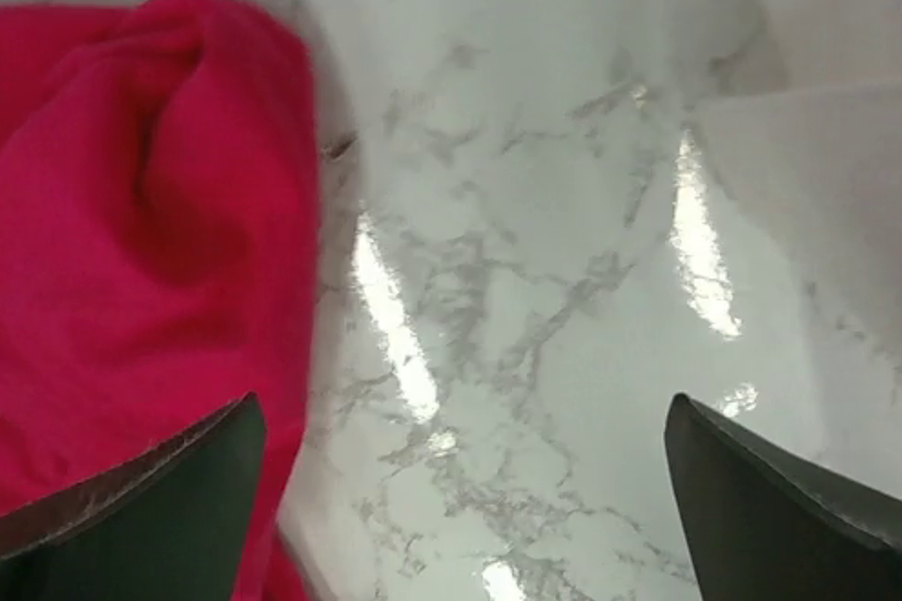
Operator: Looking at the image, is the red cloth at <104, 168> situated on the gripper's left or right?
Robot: Left.
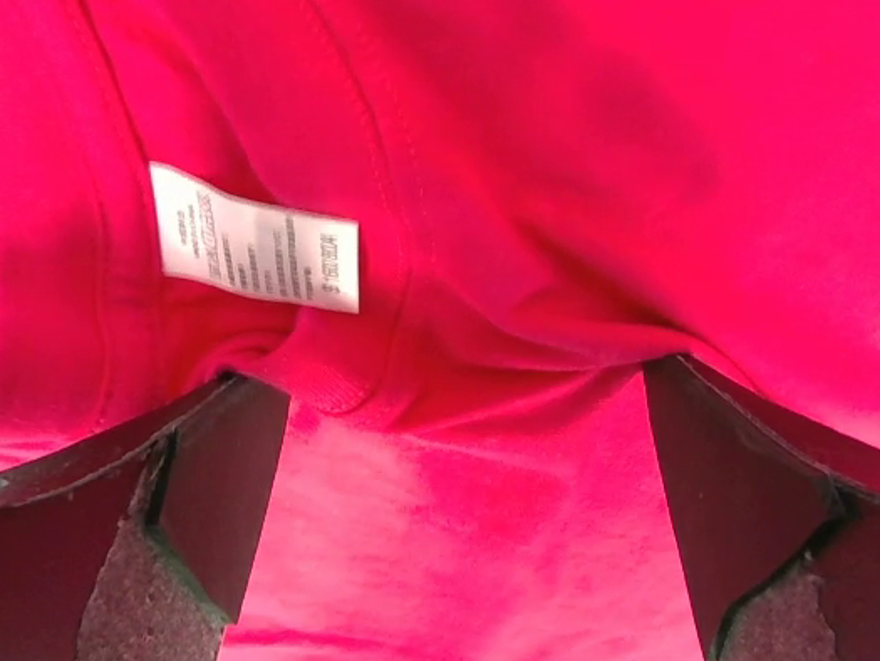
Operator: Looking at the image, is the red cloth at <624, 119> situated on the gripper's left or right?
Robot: Right.
